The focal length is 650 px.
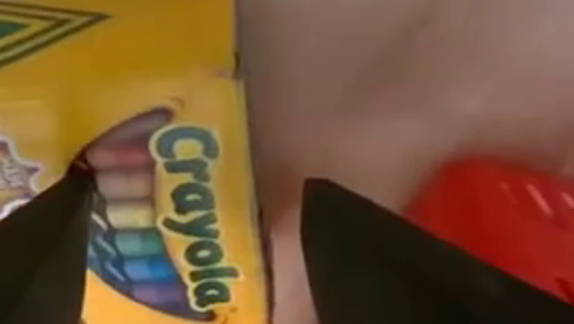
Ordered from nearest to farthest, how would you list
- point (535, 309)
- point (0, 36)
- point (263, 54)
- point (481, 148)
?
point (535, 309), point (0, 36), point (263, 54), point (481, 148)

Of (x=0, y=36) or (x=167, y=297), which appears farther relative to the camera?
(x=167, y=297)

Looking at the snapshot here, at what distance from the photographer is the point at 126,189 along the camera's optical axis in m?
0.10

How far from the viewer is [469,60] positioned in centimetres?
11.9

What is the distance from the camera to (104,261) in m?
0.11

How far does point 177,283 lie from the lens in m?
0.12

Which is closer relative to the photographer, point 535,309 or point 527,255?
point 535,309

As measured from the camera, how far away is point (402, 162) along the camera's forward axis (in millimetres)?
136

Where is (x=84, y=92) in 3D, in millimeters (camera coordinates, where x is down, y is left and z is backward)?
(-10, 28, -87)

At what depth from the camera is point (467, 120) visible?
129mm

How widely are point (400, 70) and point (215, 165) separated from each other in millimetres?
41

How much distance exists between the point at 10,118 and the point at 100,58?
0.63 inches

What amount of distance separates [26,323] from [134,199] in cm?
3.7

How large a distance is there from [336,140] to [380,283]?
49 millimetres

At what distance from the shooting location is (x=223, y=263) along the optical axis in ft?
0.37

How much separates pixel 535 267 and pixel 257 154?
0.05 metres

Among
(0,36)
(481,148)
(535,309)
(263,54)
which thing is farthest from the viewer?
(481,148)

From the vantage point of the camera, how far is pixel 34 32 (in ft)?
0.30

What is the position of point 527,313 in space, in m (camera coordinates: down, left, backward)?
(0.014, -0.023, -0.071)

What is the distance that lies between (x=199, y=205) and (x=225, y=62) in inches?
1.04

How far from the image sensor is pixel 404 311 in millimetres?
80

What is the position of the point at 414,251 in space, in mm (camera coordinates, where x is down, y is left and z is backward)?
(11, -15, -85)
